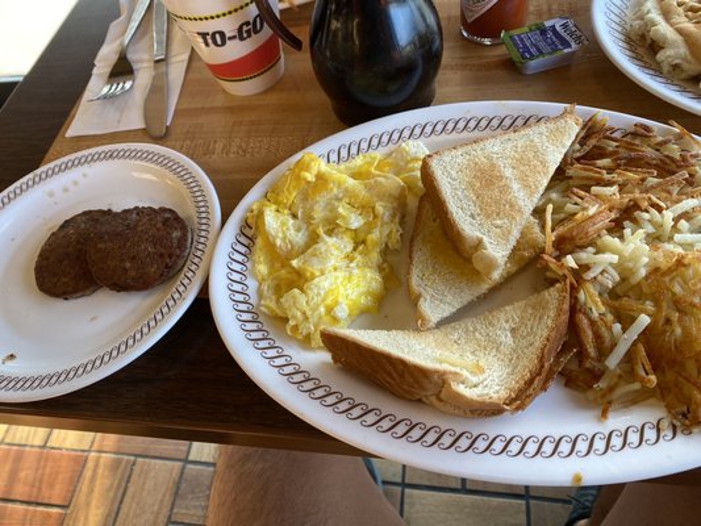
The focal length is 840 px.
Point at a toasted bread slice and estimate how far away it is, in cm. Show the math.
Location: (466, 357)
Opposite edges: (337, 362), (560, 346)
Apparent size = √((560 − 337)² + (362 − 346)²) = 224 px
True size ≈ 11.7 cm
Distance from the camera = focal length × true size ÷ apparent size = 840 × 11.7 ÷ 224 = 43.9 cm
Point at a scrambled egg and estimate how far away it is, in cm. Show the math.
Location: (332, 238)
Opposite edges: (279, 314), (410, 141)
Apparent size = √((410 − 279)² + (314 − 141)²) = 217 px
True size ≈ 13.0 cm
Distance from the camera = focal length × true size ÷ apparent size = 840 × 13.0 ÷ 217 = 50.3 cm
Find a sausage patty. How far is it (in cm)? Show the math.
Location: (138, 249)
Opposite edges: (90, 270), (188, 226)
Apparent size = √((188 − 90)² + (270 − 226)²) = 107 px
True size ≈ 6.5 cm
Distance from the camera = focal length × true size ÷ apparent size = 840 × 6.5 ÷ 107 = 51.0 cm
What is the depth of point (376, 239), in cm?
49.5
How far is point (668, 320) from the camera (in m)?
0.435
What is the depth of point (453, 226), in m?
0.488
